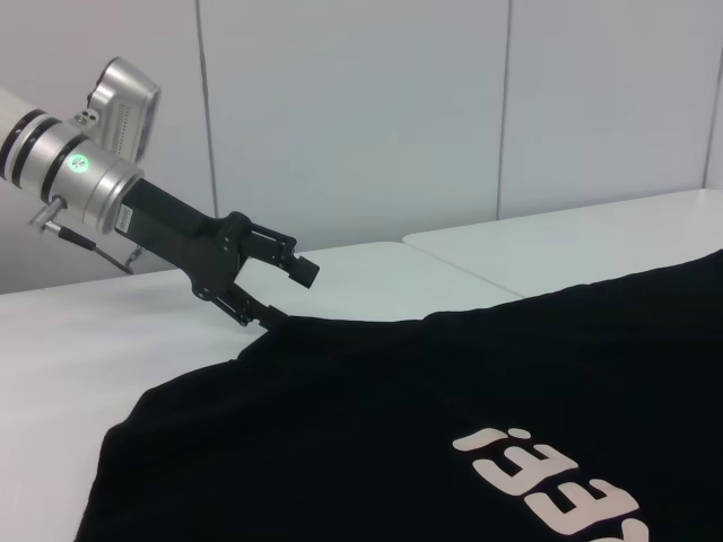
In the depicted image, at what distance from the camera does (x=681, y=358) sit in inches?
20.68

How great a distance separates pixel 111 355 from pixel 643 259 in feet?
1.863

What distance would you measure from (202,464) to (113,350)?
20.9cm

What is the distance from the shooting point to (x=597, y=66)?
38.28 inches

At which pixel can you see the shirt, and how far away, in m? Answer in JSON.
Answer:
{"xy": [395, 429], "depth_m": 0.426}

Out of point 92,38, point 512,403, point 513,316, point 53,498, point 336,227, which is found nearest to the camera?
point 53,498

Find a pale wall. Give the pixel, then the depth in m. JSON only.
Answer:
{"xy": [362, 113], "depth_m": 0.864}

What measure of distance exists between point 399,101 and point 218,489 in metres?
0.621

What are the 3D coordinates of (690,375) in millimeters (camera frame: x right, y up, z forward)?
(232, -74, 498)

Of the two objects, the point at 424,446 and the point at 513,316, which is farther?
the point at 513,316

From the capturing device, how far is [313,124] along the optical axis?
846 millimetres

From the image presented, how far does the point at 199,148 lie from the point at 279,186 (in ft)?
0.351

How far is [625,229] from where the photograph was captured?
2.953ft

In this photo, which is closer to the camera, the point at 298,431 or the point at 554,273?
the point at 298,431

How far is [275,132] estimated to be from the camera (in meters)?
0.832

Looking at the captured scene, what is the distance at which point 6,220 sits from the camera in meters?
0.744

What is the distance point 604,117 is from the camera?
100.5 centimetres

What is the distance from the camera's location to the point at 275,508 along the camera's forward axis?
35.5 centimetres

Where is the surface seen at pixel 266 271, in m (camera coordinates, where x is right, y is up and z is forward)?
(-0.113, 0.001, 0.752)
